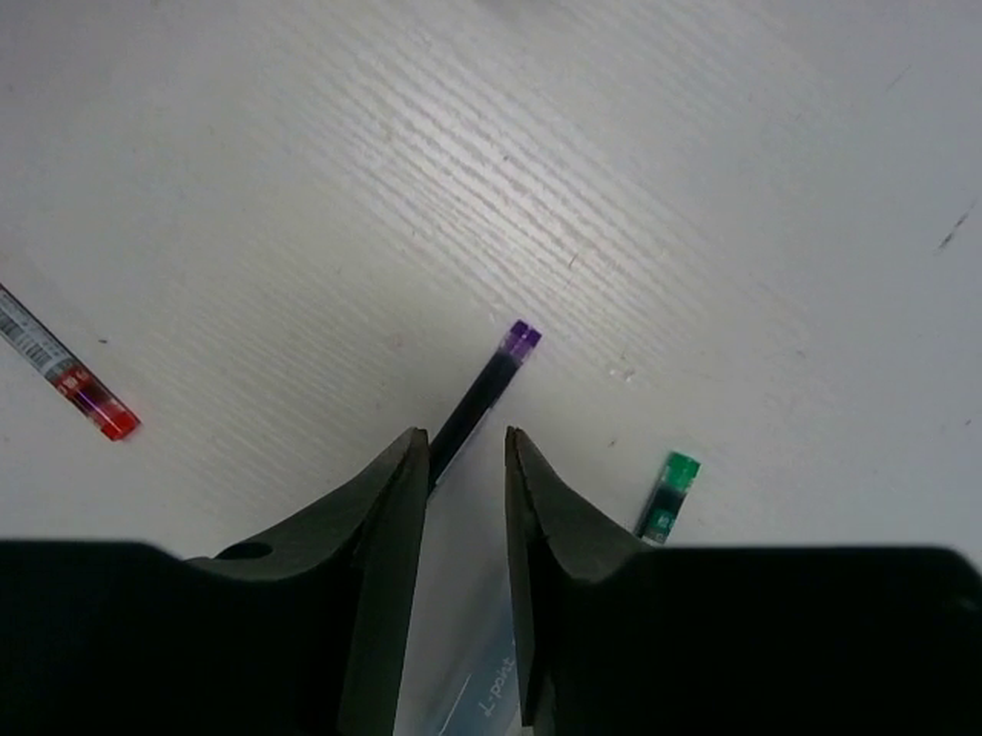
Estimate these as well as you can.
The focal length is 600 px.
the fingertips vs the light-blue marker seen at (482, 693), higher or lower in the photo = Higher
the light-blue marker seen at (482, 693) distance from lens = 0.194 m
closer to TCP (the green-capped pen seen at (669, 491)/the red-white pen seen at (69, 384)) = The green-capped pen
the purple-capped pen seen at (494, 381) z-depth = 0.193 m
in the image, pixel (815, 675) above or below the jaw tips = Below
